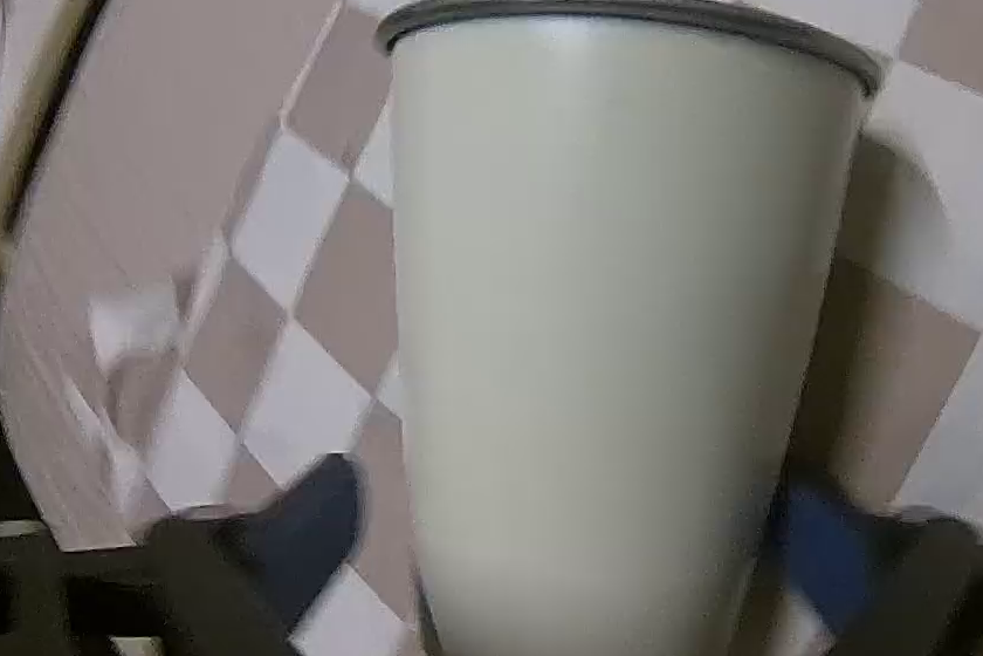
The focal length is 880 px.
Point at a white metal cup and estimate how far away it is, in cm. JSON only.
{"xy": [612, 350], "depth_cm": 10.7}
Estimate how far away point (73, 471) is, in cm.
37.9
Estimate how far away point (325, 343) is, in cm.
21.6
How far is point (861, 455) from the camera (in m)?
0.150
